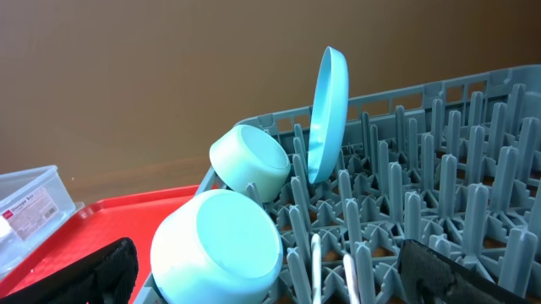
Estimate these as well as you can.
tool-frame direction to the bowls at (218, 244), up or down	down
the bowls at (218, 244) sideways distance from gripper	left: 3.8 cm
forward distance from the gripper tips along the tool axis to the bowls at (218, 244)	8.9 cm
